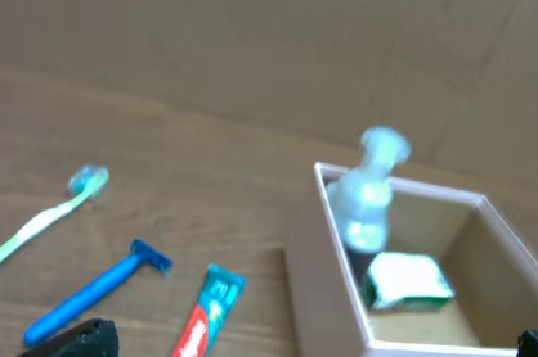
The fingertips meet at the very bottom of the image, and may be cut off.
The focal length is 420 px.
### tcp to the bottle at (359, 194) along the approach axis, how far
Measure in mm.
204 millimeters

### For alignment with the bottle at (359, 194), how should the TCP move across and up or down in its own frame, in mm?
Right 33 millimeters, down 61 millimeters

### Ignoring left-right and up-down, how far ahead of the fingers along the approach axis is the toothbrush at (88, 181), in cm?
28.6 centimeters

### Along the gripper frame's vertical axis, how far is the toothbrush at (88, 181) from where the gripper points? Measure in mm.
Down 87 millimeters

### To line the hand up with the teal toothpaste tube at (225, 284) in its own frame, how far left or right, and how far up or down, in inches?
Left 2.9 inches, down 5.9 inches

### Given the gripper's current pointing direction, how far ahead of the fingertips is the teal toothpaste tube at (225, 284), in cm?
21.3 centimeters

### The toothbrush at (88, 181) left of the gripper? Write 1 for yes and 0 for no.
1

